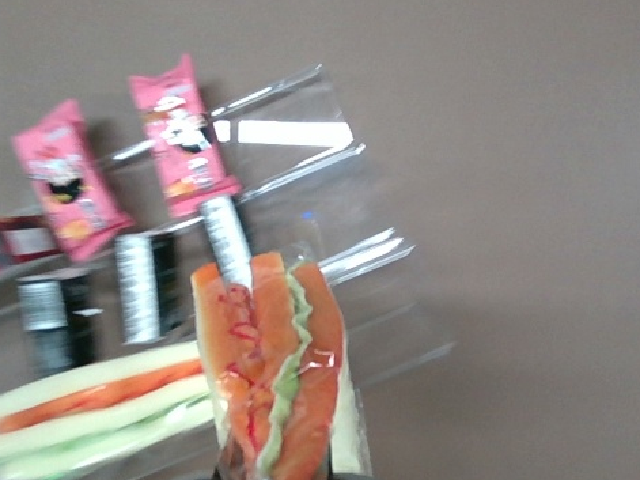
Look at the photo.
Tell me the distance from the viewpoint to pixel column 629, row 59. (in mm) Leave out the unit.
491
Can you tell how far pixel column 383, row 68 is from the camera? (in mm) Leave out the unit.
489
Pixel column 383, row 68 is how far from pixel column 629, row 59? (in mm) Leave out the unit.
228
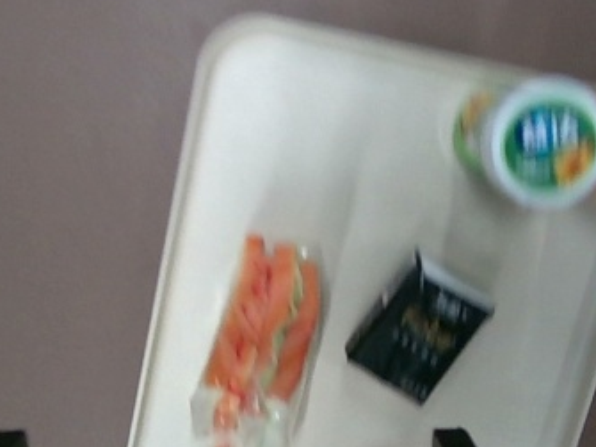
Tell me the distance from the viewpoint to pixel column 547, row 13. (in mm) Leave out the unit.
375
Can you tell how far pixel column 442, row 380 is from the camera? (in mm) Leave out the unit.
417
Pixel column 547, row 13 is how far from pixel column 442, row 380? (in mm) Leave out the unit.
219
